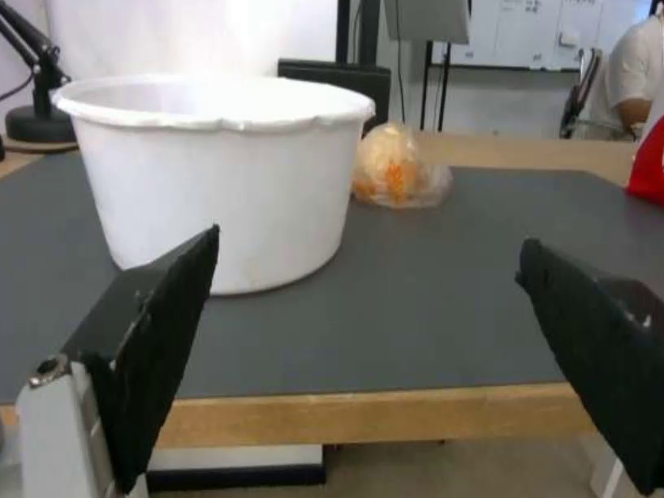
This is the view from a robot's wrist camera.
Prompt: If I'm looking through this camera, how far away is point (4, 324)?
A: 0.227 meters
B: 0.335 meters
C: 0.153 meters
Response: A

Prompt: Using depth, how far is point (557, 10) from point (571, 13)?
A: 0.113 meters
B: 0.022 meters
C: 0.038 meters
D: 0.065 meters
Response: A

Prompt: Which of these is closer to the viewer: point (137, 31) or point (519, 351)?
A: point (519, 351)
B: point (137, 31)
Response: A

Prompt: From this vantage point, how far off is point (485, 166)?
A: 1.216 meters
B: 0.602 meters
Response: B

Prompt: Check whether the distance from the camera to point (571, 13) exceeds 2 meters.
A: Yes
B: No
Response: A

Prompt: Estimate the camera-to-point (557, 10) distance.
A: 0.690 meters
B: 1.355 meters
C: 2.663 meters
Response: C

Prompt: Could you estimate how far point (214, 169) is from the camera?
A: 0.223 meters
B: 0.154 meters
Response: A

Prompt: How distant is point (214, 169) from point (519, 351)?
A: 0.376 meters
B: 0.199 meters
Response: B

